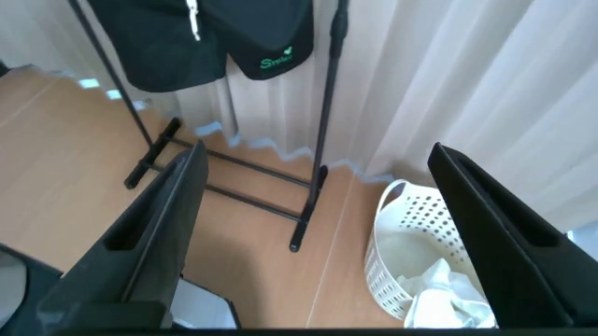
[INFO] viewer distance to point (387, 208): 974 mm.
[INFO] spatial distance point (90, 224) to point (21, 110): 850 mm.
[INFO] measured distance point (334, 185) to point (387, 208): 426 mm.
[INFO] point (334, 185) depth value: 1379 mm.
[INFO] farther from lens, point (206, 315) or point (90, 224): Point (90, 224).
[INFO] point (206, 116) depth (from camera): 1439 mm.
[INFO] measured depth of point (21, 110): 1527 mm.
